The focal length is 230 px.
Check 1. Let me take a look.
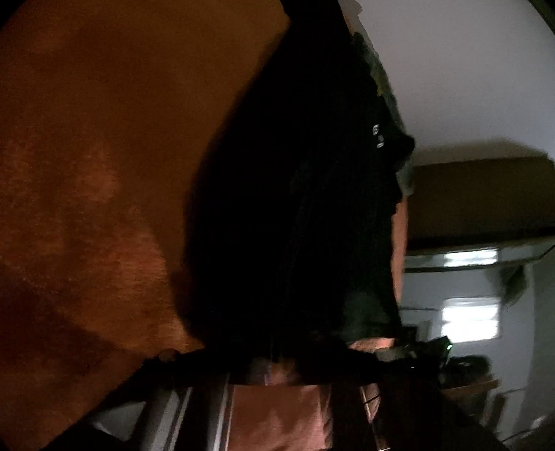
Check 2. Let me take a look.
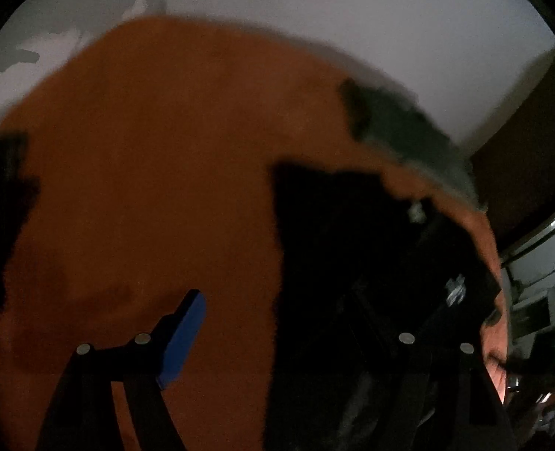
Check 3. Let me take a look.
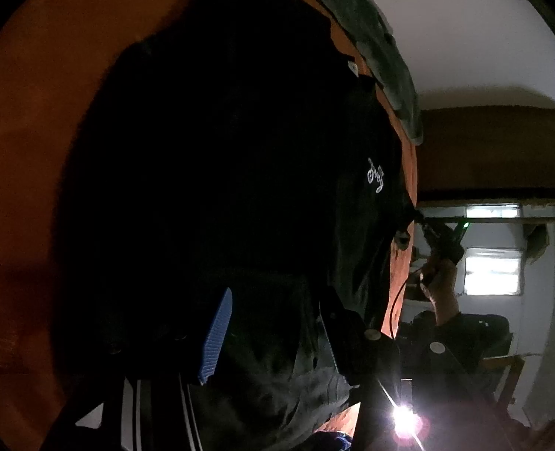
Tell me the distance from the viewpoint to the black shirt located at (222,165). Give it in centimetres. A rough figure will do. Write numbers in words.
fifteen centimetres
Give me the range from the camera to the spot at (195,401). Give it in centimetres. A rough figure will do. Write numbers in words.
thirteen centimetres
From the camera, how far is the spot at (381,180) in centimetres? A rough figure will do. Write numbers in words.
thirty-eight centimetres
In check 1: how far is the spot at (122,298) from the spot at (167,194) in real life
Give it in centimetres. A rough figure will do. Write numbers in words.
eight centimetres
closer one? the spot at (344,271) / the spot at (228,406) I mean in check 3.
the spot at (228,406)
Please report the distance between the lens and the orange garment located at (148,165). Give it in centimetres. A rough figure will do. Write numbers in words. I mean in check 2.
twenty-four centimetres
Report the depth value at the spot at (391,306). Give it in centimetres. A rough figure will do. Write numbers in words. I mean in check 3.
fifty-one centimetres
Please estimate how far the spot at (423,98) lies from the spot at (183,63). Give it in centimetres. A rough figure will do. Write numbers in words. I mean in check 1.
one hundred thirty centimetres
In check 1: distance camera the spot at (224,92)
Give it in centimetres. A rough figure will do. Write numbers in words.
twenty centimetres
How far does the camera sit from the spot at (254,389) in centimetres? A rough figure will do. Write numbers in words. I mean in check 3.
seventeen centimetres
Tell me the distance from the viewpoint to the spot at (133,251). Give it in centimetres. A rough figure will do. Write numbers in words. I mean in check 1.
fourteen centimetres
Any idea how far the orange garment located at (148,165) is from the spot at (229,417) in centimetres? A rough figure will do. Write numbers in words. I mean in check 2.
twenty-eight centimetres
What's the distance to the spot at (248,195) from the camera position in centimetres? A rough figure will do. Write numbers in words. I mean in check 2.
twenty-seven centimetres
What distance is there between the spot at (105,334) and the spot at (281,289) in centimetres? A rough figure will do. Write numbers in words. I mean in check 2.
eighteen centimetres
